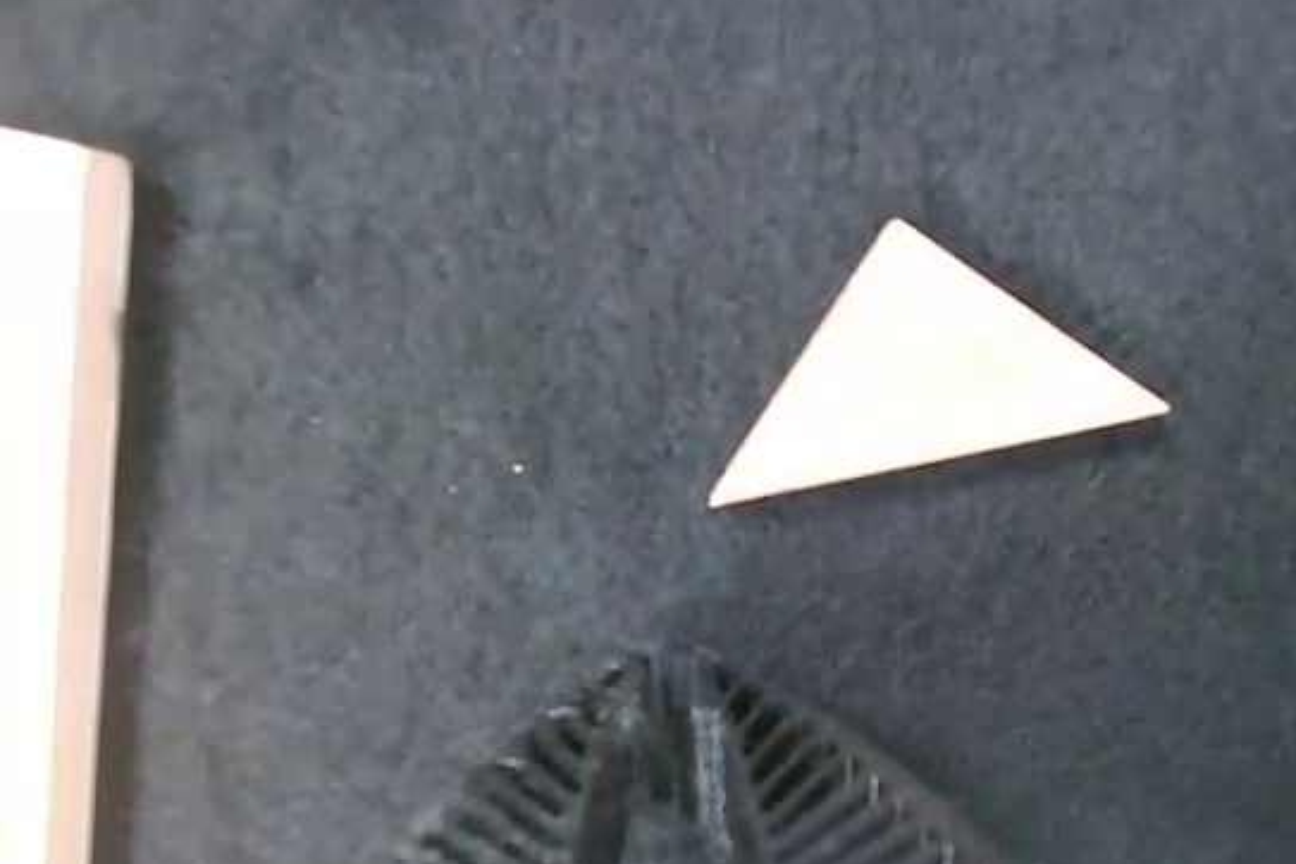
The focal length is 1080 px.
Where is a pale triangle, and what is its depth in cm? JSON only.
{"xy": [932, 375], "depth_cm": 11.5}
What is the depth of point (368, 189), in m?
0.116
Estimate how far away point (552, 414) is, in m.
0.120
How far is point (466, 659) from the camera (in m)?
0.125
